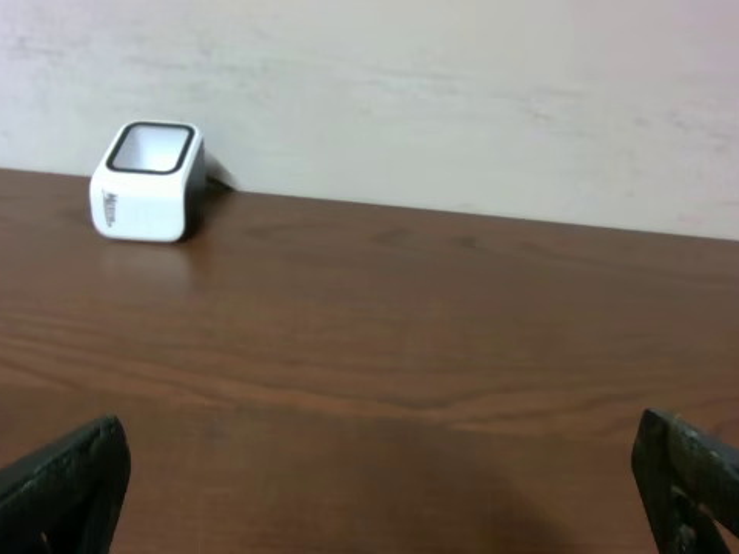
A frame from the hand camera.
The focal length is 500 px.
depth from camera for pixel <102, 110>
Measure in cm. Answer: 56.9 centimetres
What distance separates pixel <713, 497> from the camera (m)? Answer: 0.071 metres
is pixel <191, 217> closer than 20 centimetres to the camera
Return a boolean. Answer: false
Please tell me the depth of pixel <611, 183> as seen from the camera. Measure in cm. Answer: 57.1 centimetres
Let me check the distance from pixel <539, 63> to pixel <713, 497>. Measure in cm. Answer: 52.6 centimetres
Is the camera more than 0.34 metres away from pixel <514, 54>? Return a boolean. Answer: true
